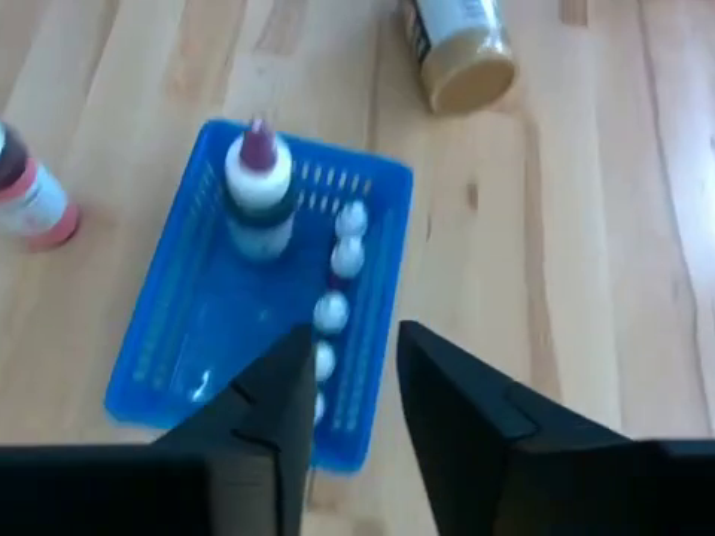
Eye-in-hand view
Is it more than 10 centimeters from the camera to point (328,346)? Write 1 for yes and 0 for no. 1
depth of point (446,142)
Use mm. 337 millimeters
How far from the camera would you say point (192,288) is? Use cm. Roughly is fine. 26 centimeters
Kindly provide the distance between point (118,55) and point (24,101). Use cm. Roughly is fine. 7 centimeters
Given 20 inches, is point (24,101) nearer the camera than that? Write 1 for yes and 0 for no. 1
